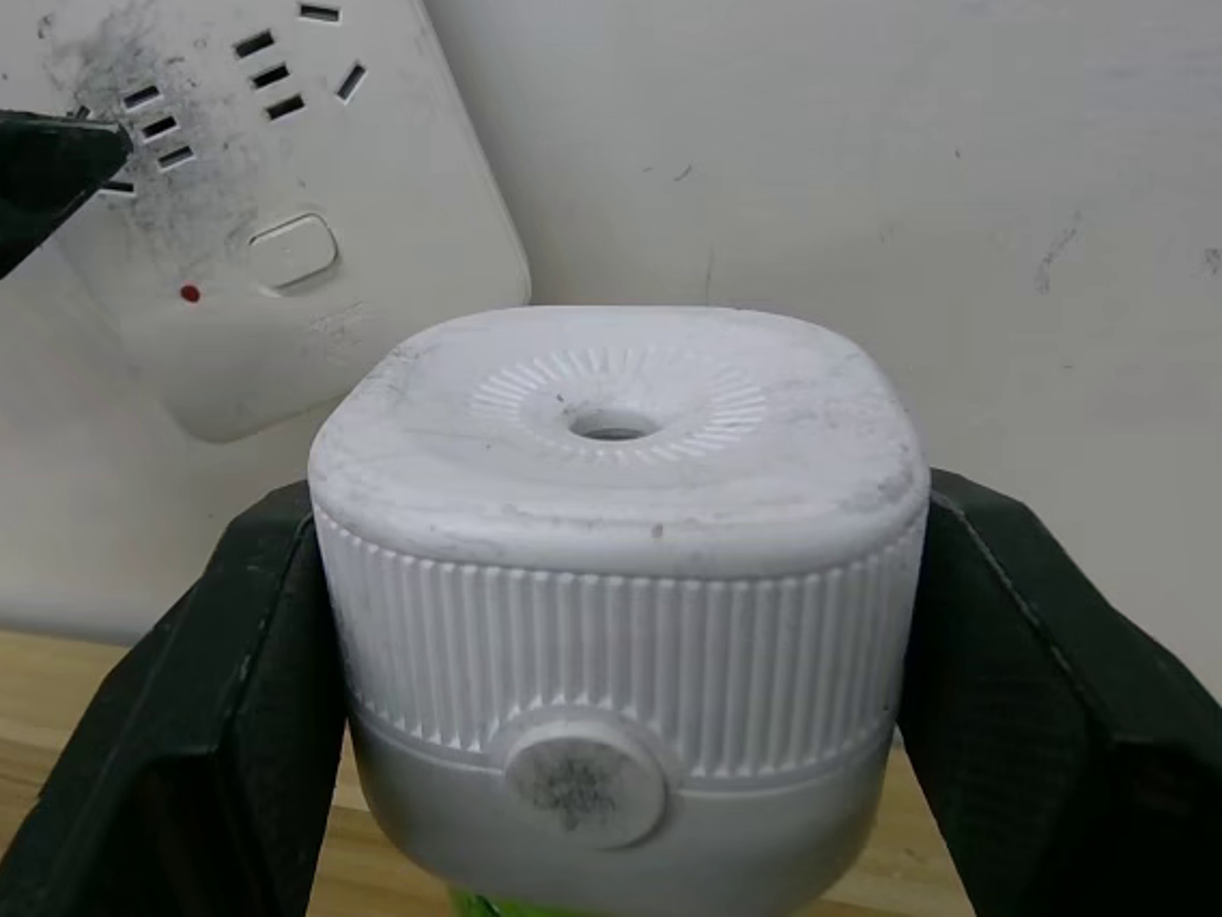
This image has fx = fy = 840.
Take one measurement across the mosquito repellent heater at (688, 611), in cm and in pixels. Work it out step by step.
Real size ≈ 4.9 cm
Edges: (334, 611), (911, 611)
Size in the image = 911 - 334 = 577 px
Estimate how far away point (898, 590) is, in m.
0.07
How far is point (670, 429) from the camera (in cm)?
8.0
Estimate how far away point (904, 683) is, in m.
0.08
